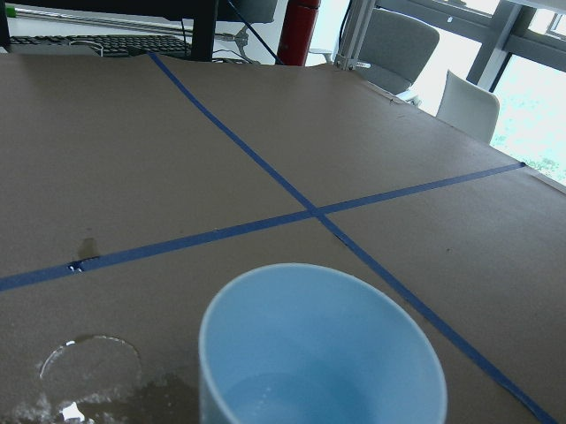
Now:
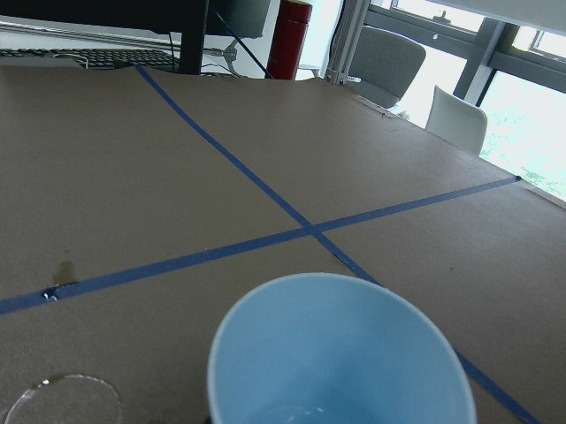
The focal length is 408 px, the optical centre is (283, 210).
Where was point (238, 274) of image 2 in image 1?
[245, 251]
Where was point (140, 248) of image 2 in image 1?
[155, 227]
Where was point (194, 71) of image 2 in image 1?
[205, 57]
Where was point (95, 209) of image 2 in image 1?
[114, 191]
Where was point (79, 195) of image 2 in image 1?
[98, 178]
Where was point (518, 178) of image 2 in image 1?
[523, 164]
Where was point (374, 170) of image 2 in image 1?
[379, 156]
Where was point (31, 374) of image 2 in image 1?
[62, 334]
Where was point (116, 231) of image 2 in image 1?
[133, 211]
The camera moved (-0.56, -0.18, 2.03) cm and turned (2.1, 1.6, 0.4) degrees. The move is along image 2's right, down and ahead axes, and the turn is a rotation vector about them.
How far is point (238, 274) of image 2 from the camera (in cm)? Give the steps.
In image 1: (245, 251)
Lens distortion: small
Without the rotation = (245, 251) rotated by (-2.1, -1.6, -0.4) degrees = (234, 267)
Shift in y = 267 - 274 = -7 px, too small to triangulate
Depth by eye ≈ 26.8 cm
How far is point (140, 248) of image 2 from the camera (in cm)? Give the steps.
In image 1: (155, 227)
Lens distortion: small
Without the rotation = (155, 227) rotated by (-2.1, -1.6, -0.4) degrees = (142, 243)
Shift in y = 243 - 248 = -5 px, too small to triangulate
Depth by eye ≈ 26.7 cm
